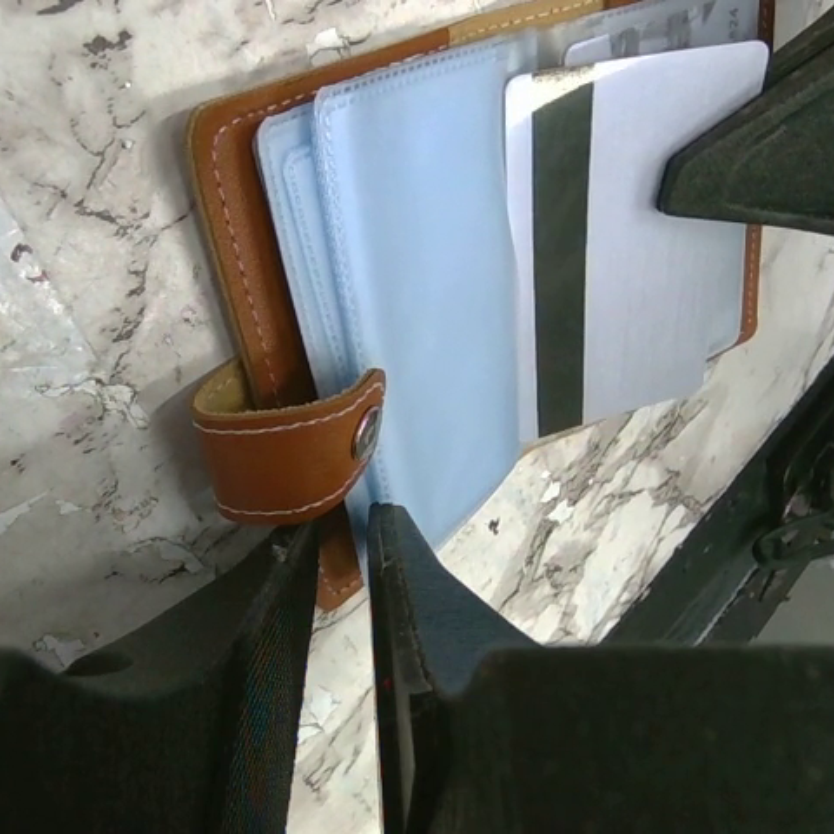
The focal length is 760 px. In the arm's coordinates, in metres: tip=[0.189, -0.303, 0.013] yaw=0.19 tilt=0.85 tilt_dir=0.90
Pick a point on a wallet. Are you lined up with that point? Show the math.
Wallet: pixel (393, 204)
Spot straight below the gripper: (340, 520)
Offset right in the picture: about 0.007 m
Offset up in the picture: about 0.061 m
Picture right, in the arm's axes = (cos(yaw), sin(yaw)) = (cos(0.19), sin(0.19)) = (0.982, 0.189)
Picture up, in the arm's axes = (-sin(yaw), cos(yaw)) = (-0.189, 0.982)
Move = offset right * picture right + offset up * picture up = 0.007 * (0.982, 0.189) + 0.061 * (-0.189, 0.982) = (-0.005, 0.061) m
Goal = tip + move = (0.189, -0.303) + (-0.005, 0.061) = (0.184, -0.242) m
Distance to move = sqrt((-0.005)^2 + 0.061^2) = 0.061 m
Lined up (within 0.02 m)? 0.061 >= 0.02, so no
